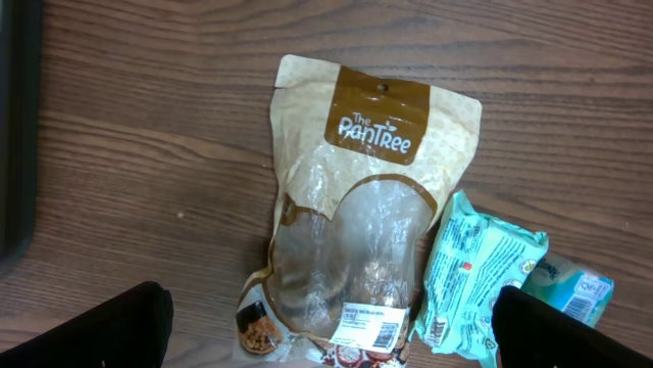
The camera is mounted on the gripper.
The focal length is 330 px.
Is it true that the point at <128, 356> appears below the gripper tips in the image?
Yes

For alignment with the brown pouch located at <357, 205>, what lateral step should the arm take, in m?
Right 0.021 meters

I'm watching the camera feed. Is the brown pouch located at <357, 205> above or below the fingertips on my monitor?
Above

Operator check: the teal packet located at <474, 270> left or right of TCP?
Right

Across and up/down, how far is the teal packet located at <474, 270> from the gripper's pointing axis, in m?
Right 0.107 meters, down 0.090 meters

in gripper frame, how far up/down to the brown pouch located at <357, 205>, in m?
Down 0.045 meters

